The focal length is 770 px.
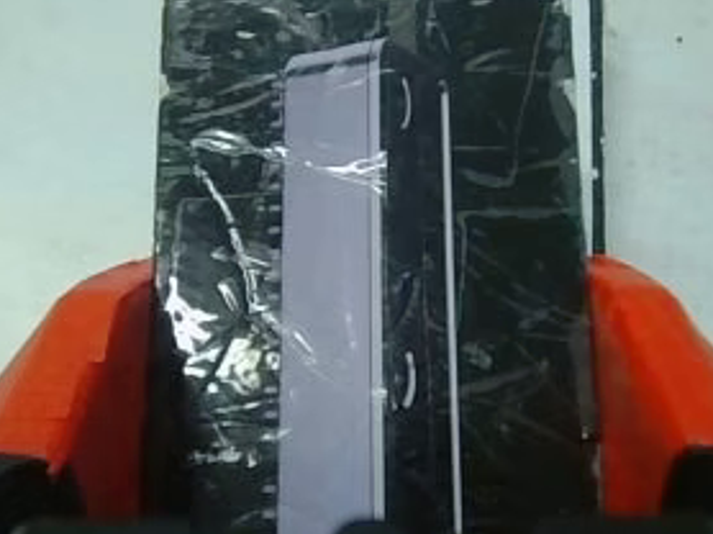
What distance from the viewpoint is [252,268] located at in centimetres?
11.3

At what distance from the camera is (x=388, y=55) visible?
12.3 centimetres

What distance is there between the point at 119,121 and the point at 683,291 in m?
0.138

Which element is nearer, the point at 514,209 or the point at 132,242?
the point at 514,209

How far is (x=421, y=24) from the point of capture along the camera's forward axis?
0.410ft

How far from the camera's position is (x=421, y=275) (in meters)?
0.109

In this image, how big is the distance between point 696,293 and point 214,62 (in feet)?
0.380

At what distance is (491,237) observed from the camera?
111 mm

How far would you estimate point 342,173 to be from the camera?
0.382 feet

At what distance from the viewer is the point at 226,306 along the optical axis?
0.112m

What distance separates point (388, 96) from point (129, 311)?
0.165ft

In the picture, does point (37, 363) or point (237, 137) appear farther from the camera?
point (237, 137)

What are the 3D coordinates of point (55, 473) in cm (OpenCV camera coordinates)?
(-3.1, 2.1, 7.7)

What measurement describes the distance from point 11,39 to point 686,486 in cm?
19.5

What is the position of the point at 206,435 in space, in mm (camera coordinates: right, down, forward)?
(-21, 23, 105)

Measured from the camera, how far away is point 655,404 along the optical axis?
0.286ft

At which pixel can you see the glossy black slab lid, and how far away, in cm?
(362, 247), 11.2 cm

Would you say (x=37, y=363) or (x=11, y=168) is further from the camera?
(x=11, y=168)
